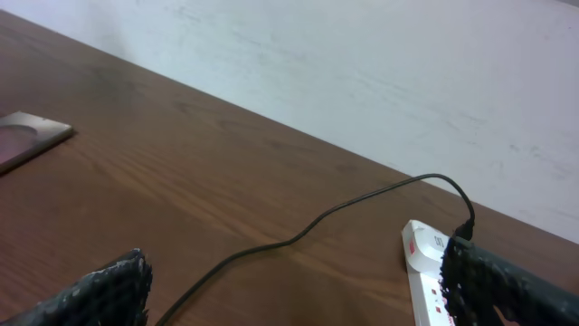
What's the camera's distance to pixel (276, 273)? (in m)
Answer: 0.302 m.
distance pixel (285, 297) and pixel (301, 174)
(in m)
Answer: 0.231 m
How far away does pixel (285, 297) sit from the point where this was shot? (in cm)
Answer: Maybe 28.2 cm.
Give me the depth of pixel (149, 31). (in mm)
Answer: About 635 mm from the camera.
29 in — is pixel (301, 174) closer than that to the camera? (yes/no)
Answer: yes
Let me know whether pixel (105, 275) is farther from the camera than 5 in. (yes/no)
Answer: no
